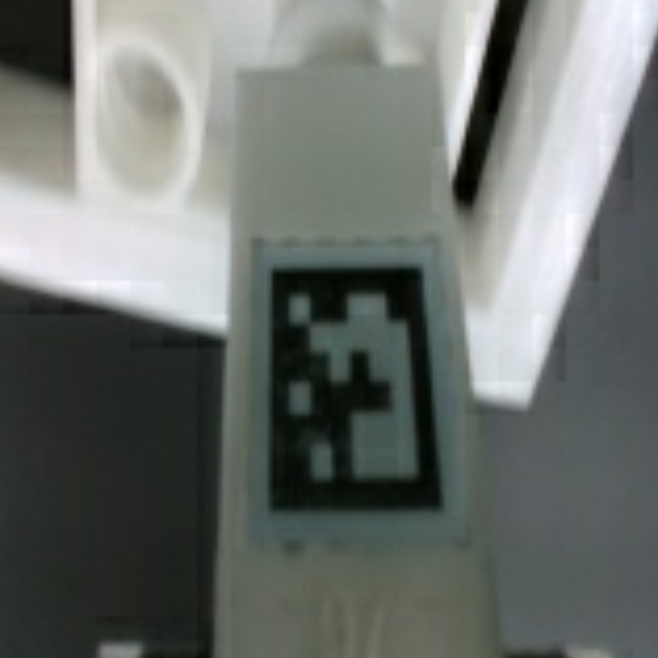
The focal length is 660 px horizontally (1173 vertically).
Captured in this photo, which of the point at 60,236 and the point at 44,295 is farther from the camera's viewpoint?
the point at 44,295

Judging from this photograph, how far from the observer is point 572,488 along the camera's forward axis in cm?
27.8

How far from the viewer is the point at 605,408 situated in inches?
10.23

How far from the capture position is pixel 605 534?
11.41 inches

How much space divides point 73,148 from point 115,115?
0.02 meters

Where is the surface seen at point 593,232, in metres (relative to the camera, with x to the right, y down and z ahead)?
(0.089, -0.018, 0.227)

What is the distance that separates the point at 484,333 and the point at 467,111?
0.131ft

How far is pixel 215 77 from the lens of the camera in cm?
19.7

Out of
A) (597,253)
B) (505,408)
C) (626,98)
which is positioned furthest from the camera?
(505,408)

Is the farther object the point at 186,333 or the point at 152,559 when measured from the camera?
the point at 152,559

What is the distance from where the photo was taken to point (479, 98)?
20.5 centimetres

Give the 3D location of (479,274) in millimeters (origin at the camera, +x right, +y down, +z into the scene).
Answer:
(47, -9, 207)

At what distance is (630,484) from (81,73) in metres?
0.23

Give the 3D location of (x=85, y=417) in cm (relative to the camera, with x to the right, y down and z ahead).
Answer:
(-9.5, 1.9, 25.4)

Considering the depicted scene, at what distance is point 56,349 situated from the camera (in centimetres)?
24.1

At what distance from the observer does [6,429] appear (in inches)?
10.08

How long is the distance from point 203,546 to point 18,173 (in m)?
0.14

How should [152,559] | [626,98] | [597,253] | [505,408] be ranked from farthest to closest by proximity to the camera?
[152,559]
[505,408]
[597,253]
[626,98]

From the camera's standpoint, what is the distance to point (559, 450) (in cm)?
26.8

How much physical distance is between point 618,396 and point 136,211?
0.18m

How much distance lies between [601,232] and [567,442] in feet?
0.19

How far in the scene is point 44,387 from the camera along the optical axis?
0.813ft

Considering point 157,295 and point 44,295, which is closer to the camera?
point 157,295
